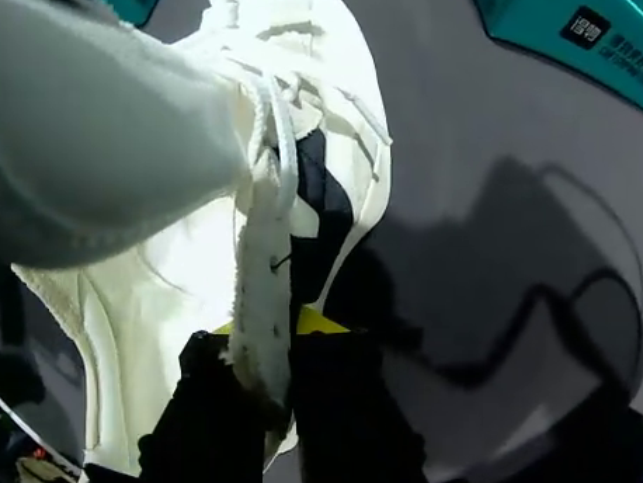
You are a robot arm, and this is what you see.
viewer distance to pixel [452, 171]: 22 cm.
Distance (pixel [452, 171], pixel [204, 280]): 20 cm.
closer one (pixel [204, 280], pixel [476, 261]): Pixel [204, 280].
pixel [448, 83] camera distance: 22 cm.
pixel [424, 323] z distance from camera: 22 cm.
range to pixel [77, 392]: 22 cm.
